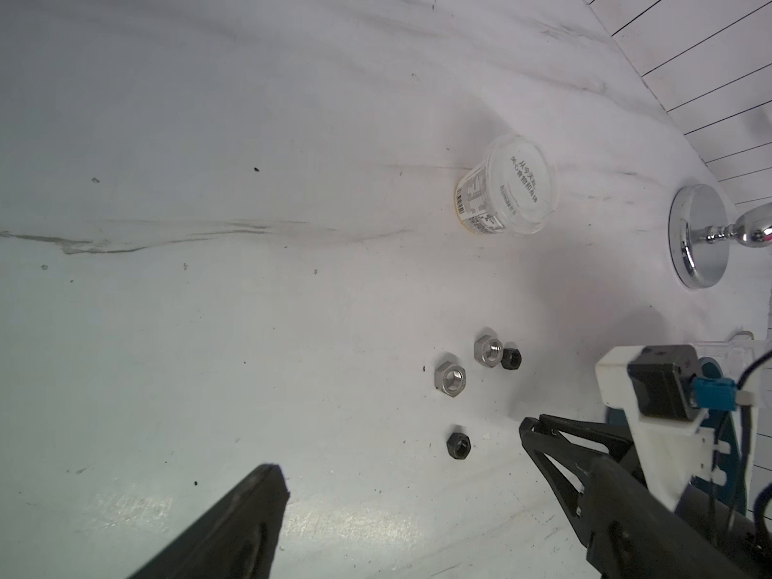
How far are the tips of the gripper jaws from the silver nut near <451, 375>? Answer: approximately 18.4 centimeters
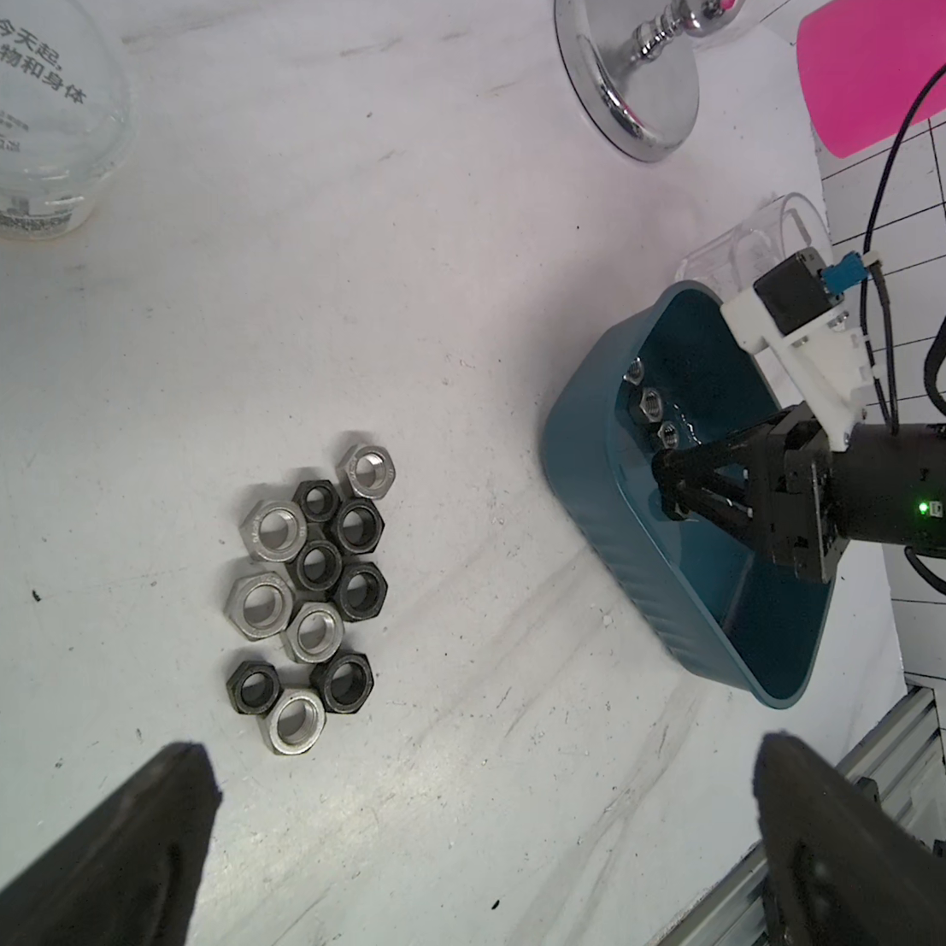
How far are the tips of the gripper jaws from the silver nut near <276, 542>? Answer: approximately 17.3 centimeters
